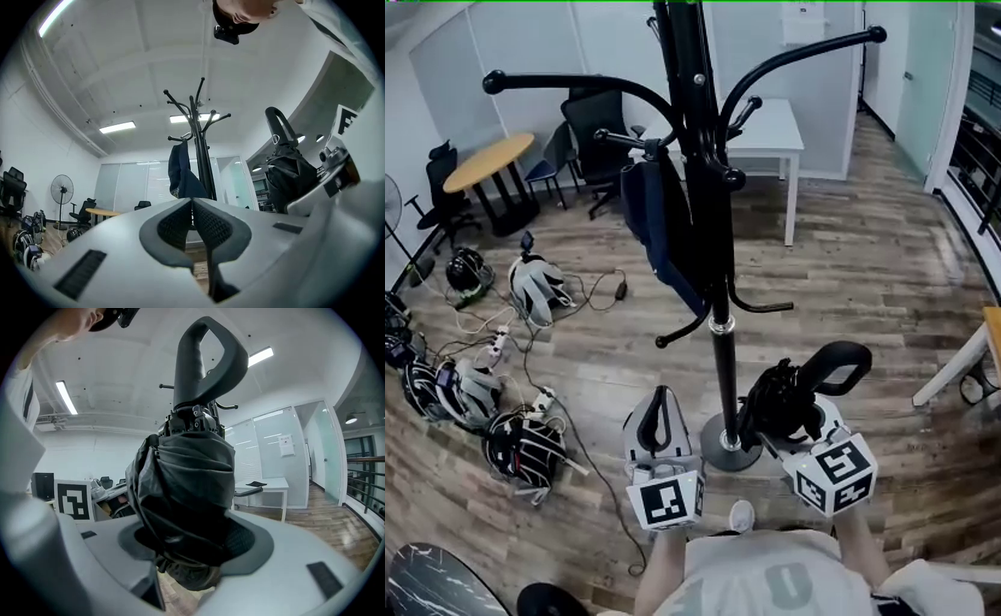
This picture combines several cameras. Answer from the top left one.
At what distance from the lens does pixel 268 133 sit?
2.335 m

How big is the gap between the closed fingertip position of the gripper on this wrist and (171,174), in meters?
0.214

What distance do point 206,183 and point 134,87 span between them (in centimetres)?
315.4

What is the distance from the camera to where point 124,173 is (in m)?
2.666

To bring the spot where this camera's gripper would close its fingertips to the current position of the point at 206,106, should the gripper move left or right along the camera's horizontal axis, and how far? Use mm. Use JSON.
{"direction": "right", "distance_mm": 481}

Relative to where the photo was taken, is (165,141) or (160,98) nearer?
(160,98)

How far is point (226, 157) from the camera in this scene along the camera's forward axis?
3.178 m

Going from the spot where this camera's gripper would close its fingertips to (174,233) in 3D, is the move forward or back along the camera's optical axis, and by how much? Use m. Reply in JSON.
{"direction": "back", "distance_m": 0.039}

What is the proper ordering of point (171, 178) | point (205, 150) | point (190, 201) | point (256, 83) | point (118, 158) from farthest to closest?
1. point (118, 158)
2. point (256, 83)
3. point (205, 150)
4. point (171, 178)
5. point (190, 201)

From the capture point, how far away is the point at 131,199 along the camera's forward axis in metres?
2.285

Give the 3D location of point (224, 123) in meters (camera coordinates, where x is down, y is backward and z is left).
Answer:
(-1.194, -3.328, -1.242)

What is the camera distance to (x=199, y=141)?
382mm

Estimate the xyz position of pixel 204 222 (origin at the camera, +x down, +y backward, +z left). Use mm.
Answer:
(73, -82, -13)

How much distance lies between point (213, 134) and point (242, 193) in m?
2.487

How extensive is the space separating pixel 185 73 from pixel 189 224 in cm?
288.4

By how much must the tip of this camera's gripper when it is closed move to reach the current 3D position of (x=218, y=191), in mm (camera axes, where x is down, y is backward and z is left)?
(1084, -2439, -768)

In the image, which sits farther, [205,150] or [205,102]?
[205,102]

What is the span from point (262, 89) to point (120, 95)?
4.515 metres

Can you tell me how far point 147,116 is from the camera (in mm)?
2772

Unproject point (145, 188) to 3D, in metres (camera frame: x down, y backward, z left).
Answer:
(1.060, -2.473, 1.435)

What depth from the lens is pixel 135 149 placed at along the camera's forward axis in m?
3.119

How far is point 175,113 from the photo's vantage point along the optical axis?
2.837 meters

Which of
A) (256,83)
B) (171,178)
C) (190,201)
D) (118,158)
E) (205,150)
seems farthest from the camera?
(118,158)

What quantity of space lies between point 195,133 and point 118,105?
3482mm

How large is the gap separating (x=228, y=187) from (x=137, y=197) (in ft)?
10.059

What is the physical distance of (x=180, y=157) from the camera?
12.71 inches

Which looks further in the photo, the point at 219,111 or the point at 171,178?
the point at 219,111
